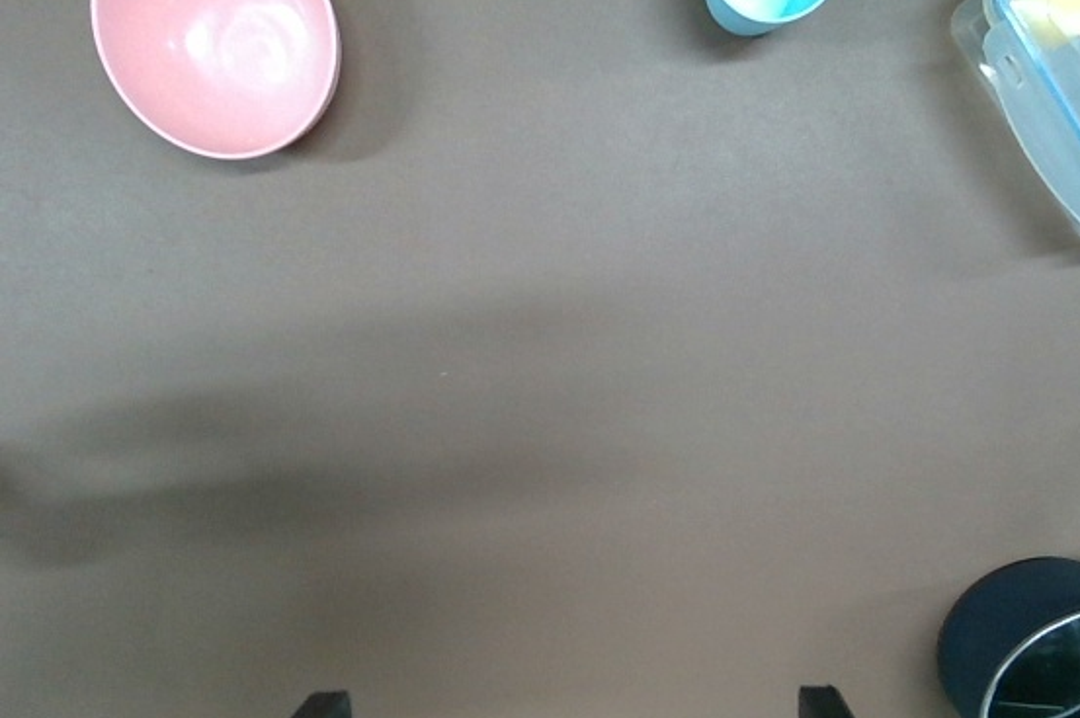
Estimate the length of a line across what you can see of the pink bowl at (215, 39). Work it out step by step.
Physical size ≈ 13.5 cm
Opposite edges: (100, 55), (338, 55)
Size in pixels = 338 - 100 = 238 px
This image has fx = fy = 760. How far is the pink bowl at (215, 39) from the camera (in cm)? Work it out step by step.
Depth = focal length · physical size / size in pixels = 760 · 13.5 / 238 = 43.1 cm
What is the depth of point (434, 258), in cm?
50.8
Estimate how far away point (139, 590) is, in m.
0.57
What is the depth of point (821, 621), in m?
0.59
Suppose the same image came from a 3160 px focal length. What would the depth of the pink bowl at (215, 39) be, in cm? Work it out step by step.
Depth = focal length · physical size / size in pixels = 3160 · 13.5 / 238 = 179.2 cm
